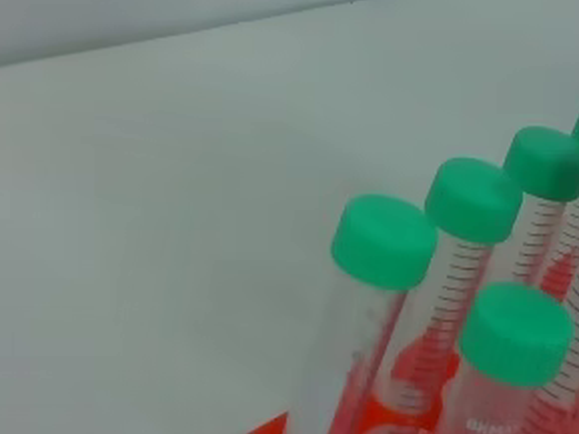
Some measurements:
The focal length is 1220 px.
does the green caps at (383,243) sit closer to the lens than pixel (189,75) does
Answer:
yes
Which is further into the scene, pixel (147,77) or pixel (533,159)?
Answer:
pixel (147,77)
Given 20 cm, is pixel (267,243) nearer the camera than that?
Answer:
no
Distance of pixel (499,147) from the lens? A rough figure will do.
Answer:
56 cm
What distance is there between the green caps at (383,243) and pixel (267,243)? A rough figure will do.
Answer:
21 cm
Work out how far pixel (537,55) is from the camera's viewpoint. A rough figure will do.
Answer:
68 cm
